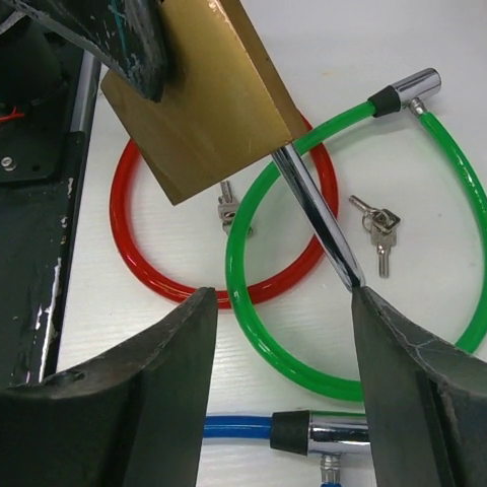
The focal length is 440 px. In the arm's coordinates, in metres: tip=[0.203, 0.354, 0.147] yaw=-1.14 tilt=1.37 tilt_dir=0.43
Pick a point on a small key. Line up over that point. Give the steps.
Small key: pixel (379, 222)
Where the gripper would land: (286, 369)
Error right in the picture ≈ 0.066 m
Error up in the picture ≈ 0.105 m
Picture right, in the arm's axes = (cos(yaw), sin(yaw)) = (cos(-1.14), sin(-1.14)) = (0.418, -0.909)
Picture up, in the arm's axes = (-sin(yaw), cos(yaw)) = (0.909, 0.418)
Move = error right * picture right + error up * picture up = 0.066 * (0.418, -0.909) + 0.105 * (0.909, 0.418) = (0.123, -0.016) m
Goal = tip + move = (0.203, 0.354) + (0.123, -0.016) = (0.326, 0.338) m
Length of the move = sqrt(0.123^2 + (-0.016)^2) = 0.124 m
Lined up to begin with (within 0.02 m)? 0.124 >= 0.02, so no
